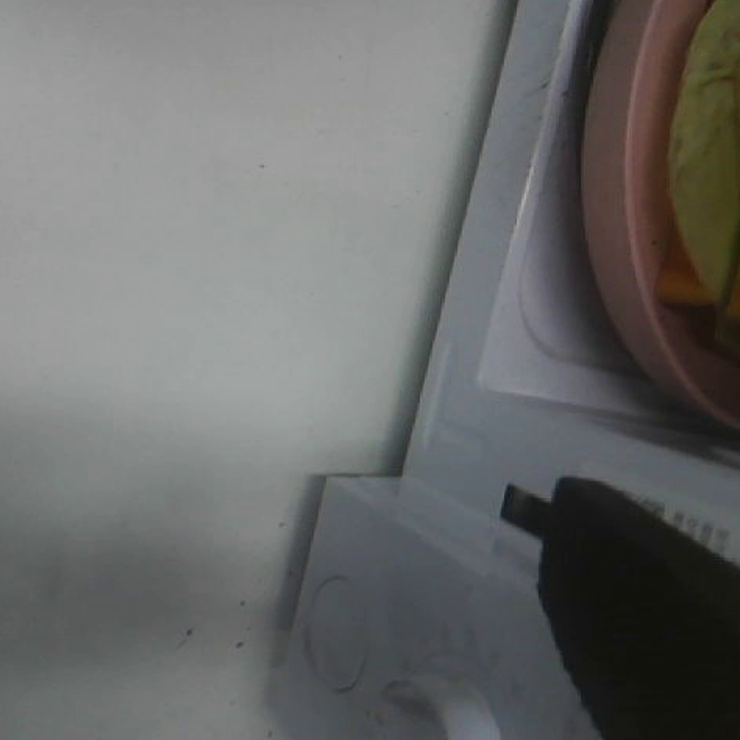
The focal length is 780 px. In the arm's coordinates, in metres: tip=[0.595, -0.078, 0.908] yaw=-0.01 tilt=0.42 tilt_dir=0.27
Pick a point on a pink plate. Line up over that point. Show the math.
Pink plate: pixel (640, 67)
Going straight down, the gripper lands at: (66, 318)
Offset right in the image ≈ 0.156 m
Offset up in the image ≈ 0.081 m
Image right, in the arm's axes = (cos(yaw), sin(yaw)) = (cos(-0.01), sin(-0.01)) = (1.000, -0.010)
Image up, in the arm's axes = (-sin(yaw), cos(yaw)) = (0.010, 1.000)
Move = offset right * image right + offset up * image up = 0.156 * (1.000, -0.010) + 0.081 * (0.010, 1.000) = (0.157, 0.079) m
Target = tip + move = (0.595, -0.078) + (0.157, 0.079) = (0.752, 0.001) m
Distance to move = sqrt(0.157^2 + 0.079^2) = 0.176 m
Lined up already (within 0.02 m)? 0.176 >= 0.02, so no
